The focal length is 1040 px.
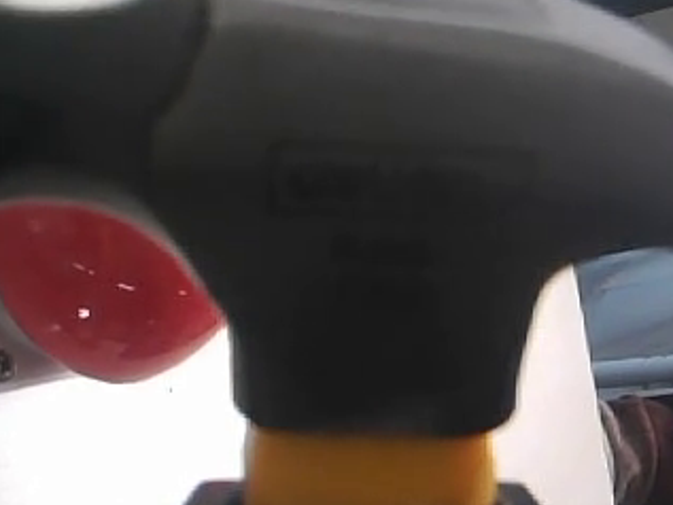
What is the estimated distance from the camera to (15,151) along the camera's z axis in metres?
0.08

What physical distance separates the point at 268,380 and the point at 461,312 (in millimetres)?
17

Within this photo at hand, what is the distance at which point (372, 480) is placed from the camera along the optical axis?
90 mm

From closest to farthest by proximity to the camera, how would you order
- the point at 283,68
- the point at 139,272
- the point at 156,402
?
1. the point at 283,68
2. the point at 139,272
3. the point at 156,402

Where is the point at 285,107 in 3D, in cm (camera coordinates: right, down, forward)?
(-0.4, -1.1, 7.7)

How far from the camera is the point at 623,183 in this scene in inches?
3.26

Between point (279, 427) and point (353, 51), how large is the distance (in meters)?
0.03

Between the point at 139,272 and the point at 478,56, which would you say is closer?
the point at 478,56

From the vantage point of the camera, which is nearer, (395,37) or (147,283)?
(395,37)

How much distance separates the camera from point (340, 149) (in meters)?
0.08

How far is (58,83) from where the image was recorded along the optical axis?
80mm

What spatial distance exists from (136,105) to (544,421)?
2.108 feet

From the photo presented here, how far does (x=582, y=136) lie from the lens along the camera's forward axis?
8.1 cm

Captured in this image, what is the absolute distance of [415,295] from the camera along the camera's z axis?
8.4cm

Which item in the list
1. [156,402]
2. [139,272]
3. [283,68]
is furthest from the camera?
[156,402]

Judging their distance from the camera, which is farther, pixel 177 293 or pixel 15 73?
pixel 177 293

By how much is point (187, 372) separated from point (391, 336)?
0.892ft

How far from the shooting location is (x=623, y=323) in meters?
2.01

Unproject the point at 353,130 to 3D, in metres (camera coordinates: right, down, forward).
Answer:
(0.001, -0.009, 0.078)

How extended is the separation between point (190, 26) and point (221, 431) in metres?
0.29

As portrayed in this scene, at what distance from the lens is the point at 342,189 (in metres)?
0.08

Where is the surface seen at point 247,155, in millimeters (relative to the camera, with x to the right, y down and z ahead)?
(-7, -7, 78)
